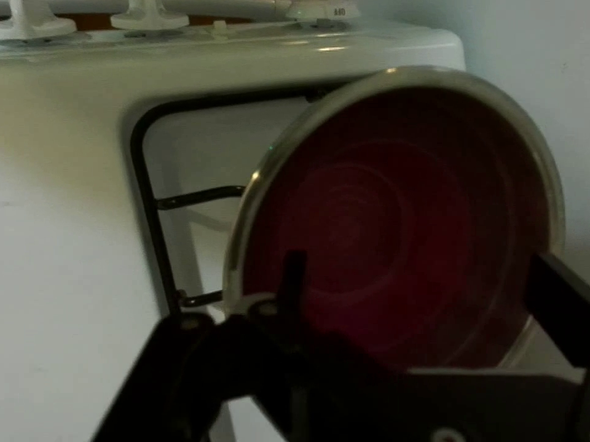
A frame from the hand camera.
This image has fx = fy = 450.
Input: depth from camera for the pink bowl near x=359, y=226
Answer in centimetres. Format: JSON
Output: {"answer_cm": 28.7}
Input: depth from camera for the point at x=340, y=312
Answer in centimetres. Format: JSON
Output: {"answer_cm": 28.7}
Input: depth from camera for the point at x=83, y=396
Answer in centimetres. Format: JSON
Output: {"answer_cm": 27.2}
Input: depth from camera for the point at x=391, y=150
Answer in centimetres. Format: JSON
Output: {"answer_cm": 25.4}
